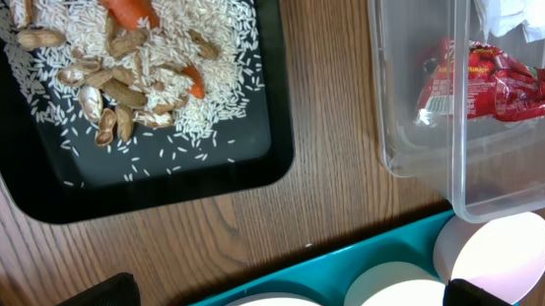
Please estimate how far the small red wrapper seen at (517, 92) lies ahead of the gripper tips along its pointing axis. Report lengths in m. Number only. 0.22
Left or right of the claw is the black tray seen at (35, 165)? left
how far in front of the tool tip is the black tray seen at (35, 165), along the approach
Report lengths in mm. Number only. 131
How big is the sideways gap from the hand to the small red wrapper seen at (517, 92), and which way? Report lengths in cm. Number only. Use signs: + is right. +20
